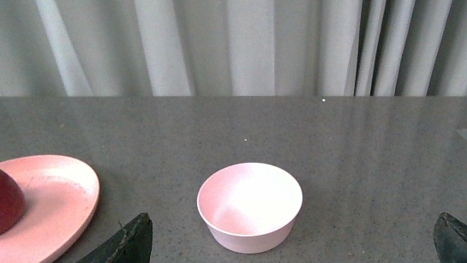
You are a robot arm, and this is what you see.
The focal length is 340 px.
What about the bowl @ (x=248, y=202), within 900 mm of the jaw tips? yes
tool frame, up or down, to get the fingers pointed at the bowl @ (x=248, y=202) down
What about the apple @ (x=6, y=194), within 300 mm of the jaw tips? no
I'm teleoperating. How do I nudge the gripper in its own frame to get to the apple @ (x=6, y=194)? 309 mm to the left, 175 mm down, 235 mm forward
